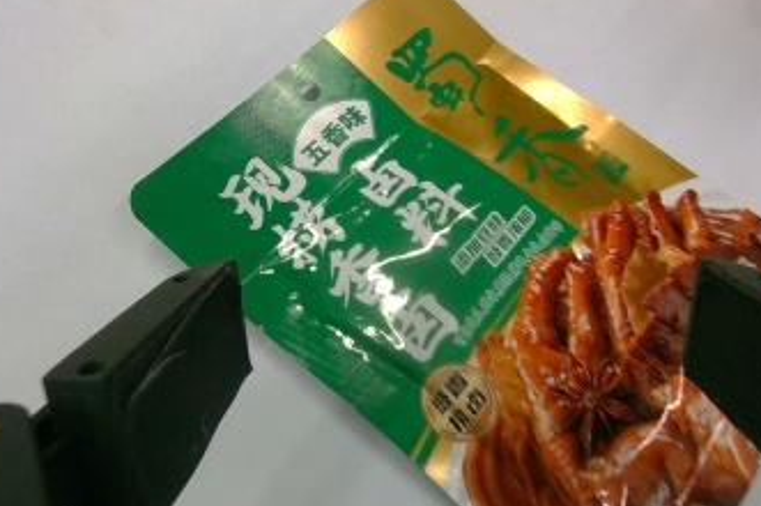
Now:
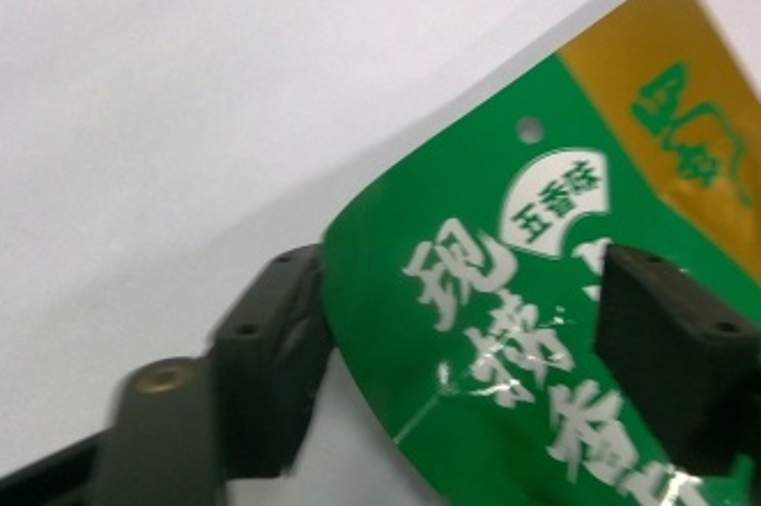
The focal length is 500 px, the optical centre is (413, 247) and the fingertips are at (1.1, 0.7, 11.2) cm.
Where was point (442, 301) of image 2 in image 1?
[252, 211]
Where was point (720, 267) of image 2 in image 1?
[458, 159]
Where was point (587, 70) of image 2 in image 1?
[349, 45]
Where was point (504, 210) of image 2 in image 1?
[295, 147]
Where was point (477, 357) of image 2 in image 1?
[281, 242]
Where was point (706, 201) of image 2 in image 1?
[452, 118]
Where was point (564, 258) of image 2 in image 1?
[342, 172]
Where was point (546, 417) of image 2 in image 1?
[327, 271]
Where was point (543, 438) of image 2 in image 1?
[327, 284]
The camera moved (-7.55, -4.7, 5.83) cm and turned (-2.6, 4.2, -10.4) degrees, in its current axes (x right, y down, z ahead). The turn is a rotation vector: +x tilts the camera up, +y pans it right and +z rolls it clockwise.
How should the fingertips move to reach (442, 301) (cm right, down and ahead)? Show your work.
In image 1: (252, 211)
Lens distortion: small
Corrected for the turn = (252, 211) rotated by (2.6, -4.2, 10.4) degrees = (221, 154)
Disparity in x = 221 - 442 = -221 px
Pixels from centre = 221 - 413 = -192 px
Depth = (focal length * move right - pixels from centre * move ahead) / disparity = (500 * (-7.55) - (-192) * 5.83) / (-221) = (-3775 - (-1119.36)) / (-221) = -2655.64 / (-221) = 12.0 cm
Right of the camera = (x - centre x) * depth / focal length = (442 - 413) * 12.0 / 500 = 0.7 cm
Down from the camera = (y - centre y) * depth / focal length = (301 - 247) * 12.0 / 500 = 1.3 cm
Offset = (right, down, depth) - fingertips = (0.7, 1.3, 12.0) - (1.1, 0.7, 11.2) = (-0.4, 0.6, 0.8) cm
If I closed now, would that point be between the fingertips? maybe
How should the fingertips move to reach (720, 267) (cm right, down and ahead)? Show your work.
In image 1: (458, 159)
Lens distortion: small
Corrected for the turn = (458, 159) rotated by (2.6, -4.2, 10.4) degrees = (439, 142)
Disparity in x = 439 - 720 = -281 px
Pixels from centre = 439 - 413 = 26 px
Depth = (focal length * move right - pixels from centre * move ahead) / disparity = (500 * (-7.55) - 26 * 5.83) / (-281) = (-3775 - 151.58) / (-281) = -3926.58 / (-281) = 14.0 cm
Right of the camera = (x - centre x) * depth / focal length = (720 - 413) * 14.0 / 500 = 8.6 cm
Down from the camera = (y - centre y) * depth / focal length = (267 - 247) * 14.0 / 500 = 0.6 cm
Offset = (right, down, depth) - fingertips = (8.6, 0.6, 14.0) - (1.1, 0.7, 11.2) = (7.5, -0.1, 2.8) cm
If I closed now, would that point be between the fingertips? no
